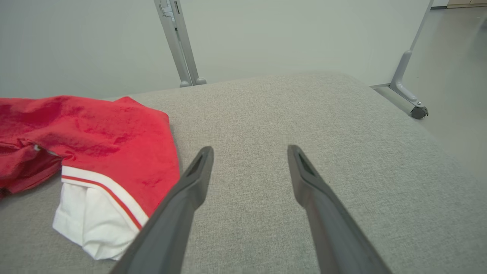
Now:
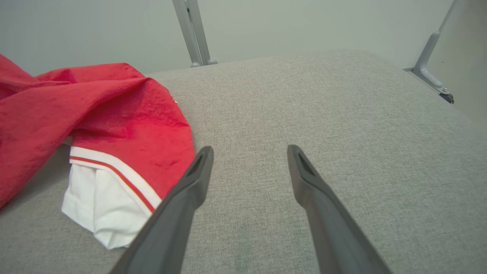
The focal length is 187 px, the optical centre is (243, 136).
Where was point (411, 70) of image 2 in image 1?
[387, 85]
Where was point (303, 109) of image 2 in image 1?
[278, 128]
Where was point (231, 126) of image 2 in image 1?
[213, 145]
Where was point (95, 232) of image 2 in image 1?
[83, 244]
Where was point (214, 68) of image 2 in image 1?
[200, 89]
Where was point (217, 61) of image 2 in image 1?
[205, 80]
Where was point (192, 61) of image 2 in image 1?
[181, 79]
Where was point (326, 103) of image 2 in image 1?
[299, 121]
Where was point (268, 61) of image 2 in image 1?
[250, 83]
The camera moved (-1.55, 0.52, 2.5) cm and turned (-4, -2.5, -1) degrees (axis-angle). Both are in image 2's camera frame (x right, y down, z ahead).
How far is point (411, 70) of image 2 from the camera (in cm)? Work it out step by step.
Same point in image 1: (387, 85)
Lens distortion: too large to triangulate
Depth ≈ 84.4 cm
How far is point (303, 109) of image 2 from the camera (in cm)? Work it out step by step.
Same point in image 1: (278, 128)
Lens distortion: small
Corrected for the turn = (278, 128) rotated by (4, 2.5, 1) degrees = (287, 115)
Shift in x = 287 - 303 = -16 px
Pixels from centre = 287 - 243 = 44 px
Depth = (focal length · move right - pixels from centre · move ahead) / shift = (187 · (-1.55) - 44 · 2.5) / (-16) = (-289.85 - 110) / (-16) = -399.85 / (-16) = 25.0 cm
